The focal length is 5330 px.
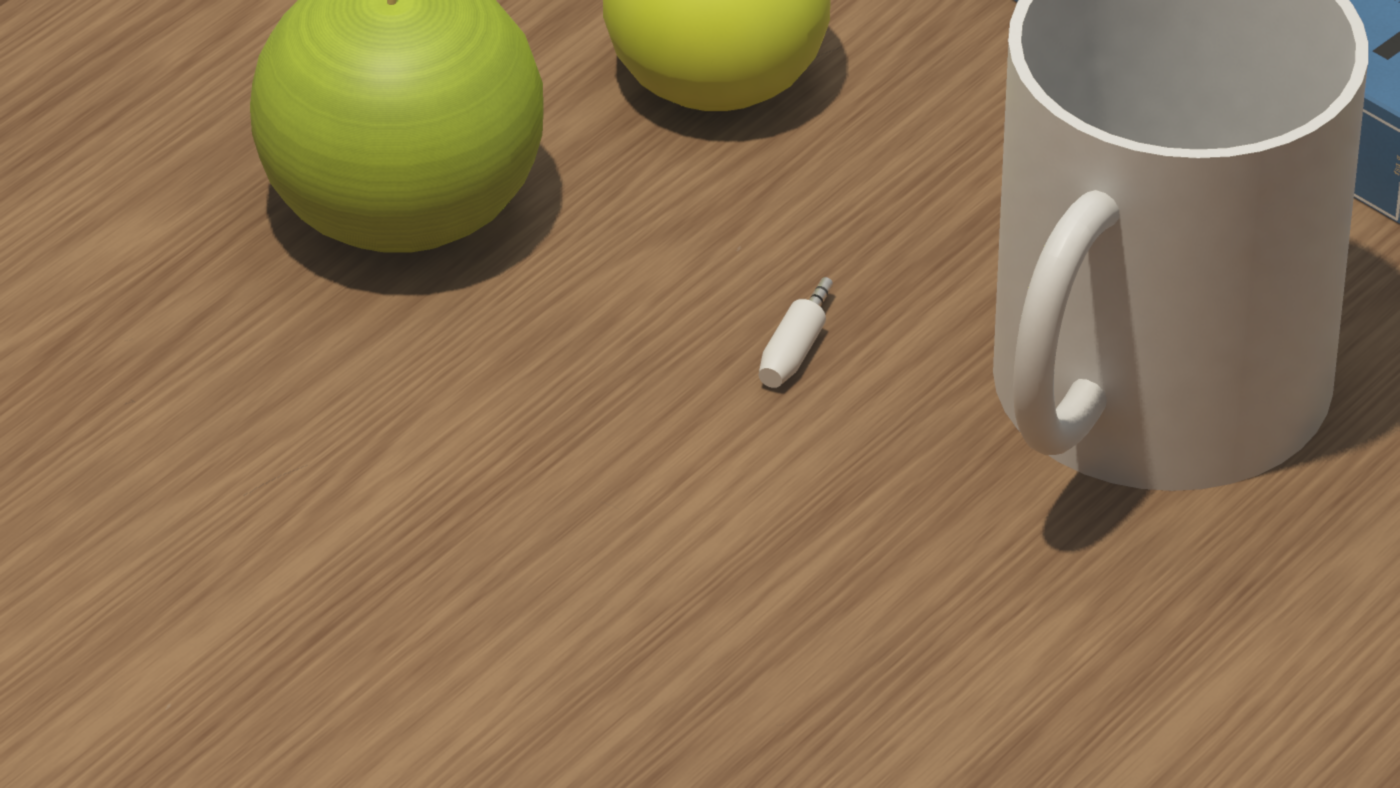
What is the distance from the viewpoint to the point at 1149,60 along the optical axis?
4.459ft

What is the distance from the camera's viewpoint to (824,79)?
1.466 m

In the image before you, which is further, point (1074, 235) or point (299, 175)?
point (299, 175)

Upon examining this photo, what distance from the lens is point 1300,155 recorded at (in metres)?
1.281

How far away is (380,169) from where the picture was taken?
4.487 feet

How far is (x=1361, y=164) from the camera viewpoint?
1.419 metres

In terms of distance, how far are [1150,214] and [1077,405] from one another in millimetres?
62

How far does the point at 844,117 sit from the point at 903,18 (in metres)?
0.046

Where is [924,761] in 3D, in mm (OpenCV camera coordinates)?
(54, 88, 1276)

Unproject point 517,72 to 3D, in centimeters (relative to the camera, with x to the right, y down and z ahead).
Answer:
(-4.7, -8.3, 138.3)

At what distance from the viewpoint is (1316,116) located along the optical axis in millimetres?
1344

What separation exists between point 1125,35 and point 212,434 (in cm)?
25.4

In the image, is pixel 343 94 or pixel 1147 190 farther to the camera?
pixel 343 94

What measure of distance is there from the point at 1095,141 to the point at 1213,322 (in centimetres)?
6.1

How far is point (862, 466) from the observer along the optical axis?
1.352 m

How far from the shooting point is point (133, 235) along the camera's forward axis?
141.9 centimetres
